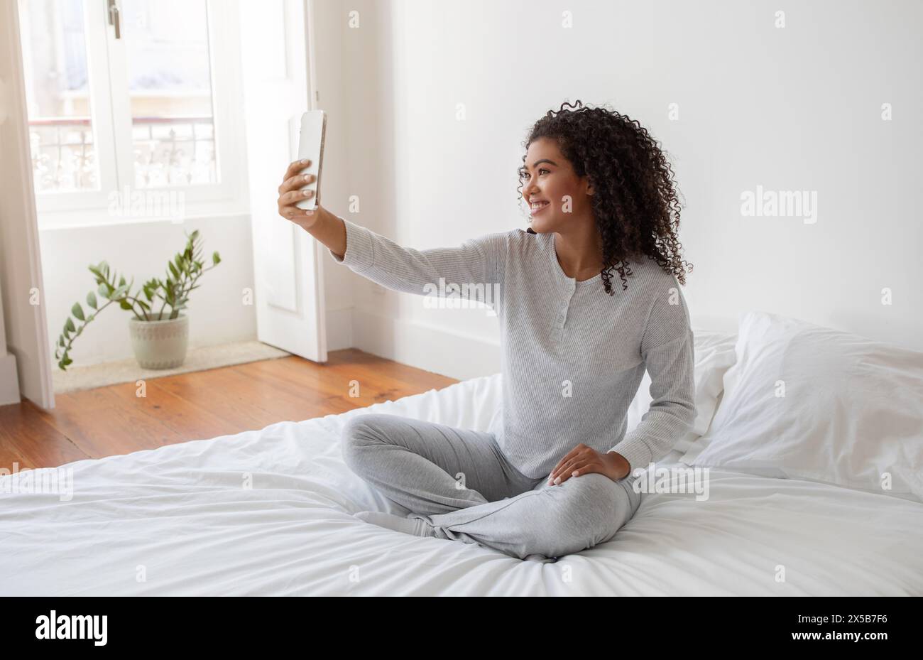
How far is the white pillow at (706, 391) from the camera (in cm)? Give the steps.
Edges: (716, 331), (657, 461)
Physical size ≈ 35.1 cm
Size in pixels = sqrt((716 - 657)^2 + (461 - 331)^2) = 143 px
Focal length ≈ 900 px
Distance = focal length * physical size / size in pixels = 900 * 35.1 / 143 = 220.9 cm
